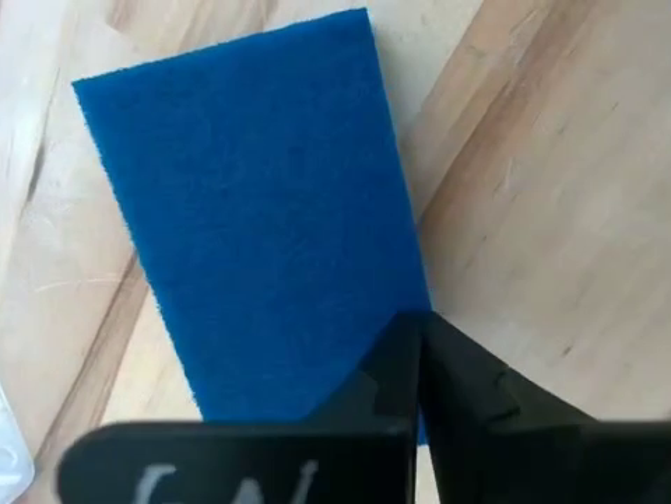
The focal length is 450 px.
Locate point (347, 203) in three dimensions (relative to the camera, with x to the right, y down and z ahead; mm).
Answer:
(3, -11, 103)

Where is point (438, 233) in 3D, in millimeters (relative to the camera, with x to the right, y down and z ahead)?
(26, -5, 112)

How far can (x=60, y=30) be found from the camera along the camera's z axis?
12.8 centimetres

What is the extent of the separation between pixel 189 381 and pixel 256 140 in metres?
0.063

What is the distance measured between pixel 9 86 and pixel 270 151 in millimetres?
91

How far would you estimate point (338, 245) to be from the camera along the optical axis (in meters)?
0.105

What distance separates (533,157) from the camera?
10.1 centimetres

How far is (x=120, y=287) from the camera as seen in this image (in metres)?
0.147

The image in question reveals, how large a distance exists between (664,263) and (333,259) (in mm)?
78

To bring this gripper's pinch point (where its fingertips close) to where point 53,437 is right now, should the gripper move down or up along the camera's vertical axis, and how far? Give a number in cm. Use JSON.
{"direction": "down", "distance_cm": 4.9}

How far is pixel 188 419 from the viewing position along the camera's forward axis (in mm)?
157

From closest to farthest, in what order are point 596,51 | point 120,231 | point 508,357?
1. point 596,51
2. point 508,357
3. point 120,231

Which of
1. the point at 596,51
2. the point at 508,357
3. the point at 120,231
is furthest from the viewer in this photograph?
the point at 120,231

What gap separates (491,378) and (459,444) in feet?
0.036

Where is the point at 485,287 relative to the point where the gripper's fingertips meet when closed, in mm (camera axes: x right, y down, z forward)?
(18, -11, 5)

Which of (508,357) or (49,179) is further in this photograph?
(49,179)

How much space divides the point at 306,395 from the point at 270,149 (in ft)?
0.201

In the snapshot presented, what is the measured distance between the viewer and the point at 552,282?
0.351 feet

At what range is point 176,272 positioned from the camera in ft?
0.362

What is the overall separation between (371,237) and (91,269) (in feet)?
0.312

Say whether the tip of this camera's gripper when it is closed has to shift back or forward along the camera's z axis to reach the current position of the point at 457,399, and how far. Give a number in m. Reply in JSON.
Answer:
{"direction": "back", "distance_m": 0.041}

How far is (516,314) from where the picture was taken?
112 millimetres

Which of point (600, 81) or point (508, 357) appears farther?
point (508, 357)

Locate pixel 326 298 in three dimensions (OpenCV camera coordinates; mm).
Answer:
(-2, 11, 109)

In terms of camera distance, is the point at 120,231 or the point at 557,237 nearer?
the point at 557,237

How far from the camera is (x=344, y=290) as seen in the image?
108mm

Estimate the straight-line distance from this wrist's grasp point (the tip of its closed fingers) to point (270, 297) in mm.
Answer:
37
